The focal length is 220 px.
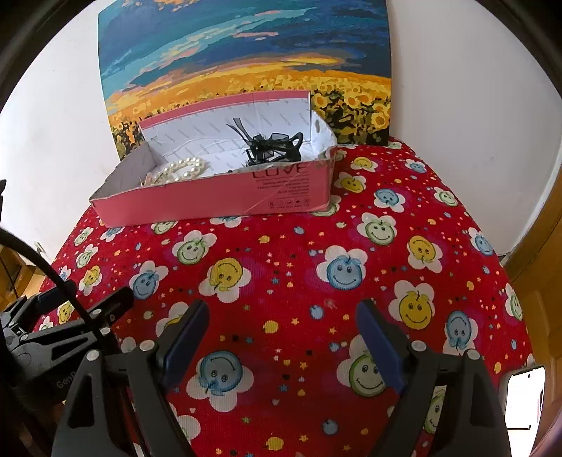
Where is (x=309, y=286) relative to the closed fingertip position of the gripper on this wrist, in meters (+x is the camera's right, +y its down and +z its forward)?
(0.018, -0.007, 0.015)

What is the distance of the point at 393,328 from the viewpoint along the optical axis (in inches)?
3.15

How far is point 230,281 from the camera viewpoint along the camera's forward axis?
152mm

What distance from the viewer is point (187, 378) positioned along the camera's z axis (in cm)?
10.3

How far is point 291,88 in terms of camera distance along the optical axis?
25.0 centimetres

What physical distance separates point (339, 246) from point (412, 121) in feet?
1.087

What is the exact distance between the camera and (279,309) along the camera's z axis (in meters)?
0.134

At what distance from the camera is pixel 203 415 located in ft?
0.285

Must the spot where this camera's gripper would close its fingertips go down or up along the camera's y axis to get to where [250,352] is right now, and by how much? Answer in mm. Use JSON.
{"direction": "down", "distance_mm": 28}

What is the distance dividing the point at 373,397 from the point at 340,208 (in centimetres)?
15.7

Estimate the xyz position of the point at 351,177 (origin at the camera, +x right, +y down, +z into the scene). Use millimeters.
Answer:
(79, -75, 228)

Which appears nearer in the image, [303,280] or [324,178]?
[303,280]

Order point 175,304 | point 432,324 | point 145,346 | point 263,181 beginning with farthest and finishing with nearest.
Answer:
point 263,181 > point 175,304 > point 432,324 > point 145,346

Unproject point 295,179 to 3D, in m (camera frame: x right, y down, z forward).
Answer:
(0.011, -0.052, 0.167)

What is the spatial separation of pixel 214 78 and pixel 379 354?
358 mm

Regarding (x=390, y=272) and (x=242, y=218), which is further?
(x=242, y=218)

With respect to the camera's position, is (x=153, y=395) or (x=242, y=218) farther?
(x=242, y=218)

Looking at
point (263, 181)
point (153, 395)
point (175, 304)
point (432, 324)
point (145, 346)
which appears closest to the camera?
point (153, 395)

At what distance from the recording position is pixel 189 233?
0.186 metres

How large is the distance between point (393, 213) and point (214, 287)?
0.170 m

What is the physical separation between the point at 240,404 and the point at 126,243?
195 millimetres

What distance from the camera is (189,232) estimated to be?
18.7cm

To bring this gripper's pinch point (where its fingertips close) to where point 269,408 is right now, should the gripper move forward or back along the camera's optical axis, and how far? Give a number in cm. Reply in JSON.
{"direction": "back", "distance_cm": 3.8}

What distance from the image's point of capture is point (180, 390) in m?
0.097

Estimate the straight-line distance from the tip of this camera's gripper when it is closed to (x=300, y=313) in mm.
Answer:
13

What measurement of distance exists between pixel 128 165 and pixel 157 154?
0.219 ft

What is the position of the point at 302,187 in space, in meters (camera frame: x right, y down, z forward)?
(0.017, -0.047, 0.173)
